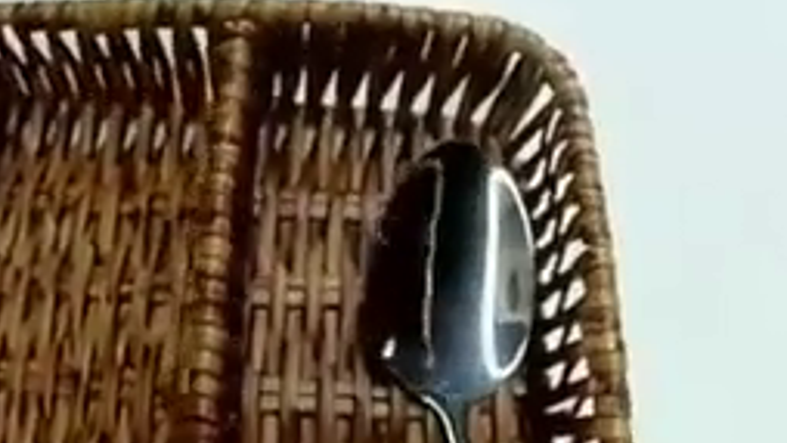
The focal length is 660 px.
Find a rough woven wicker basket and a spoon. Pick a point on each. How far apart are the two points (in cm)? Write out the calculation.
Rough woven wicker basket: at (13, 376), depth ≈ 15.3 cm
Spoon: at (447, 289), depth ≈ 14.0 cm
Offset across the image ≈ 11.1 cm
Depth offset = 15.3 − 14.0 = 1.3 cm
Total distance = √(offset across the image² + depth offset²) = √(11.1² + 1.3²) = 11.2 cm
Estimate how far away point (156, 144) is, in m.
0.181
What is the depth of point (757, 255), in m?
0.193
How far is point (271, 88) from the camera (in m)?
0.170
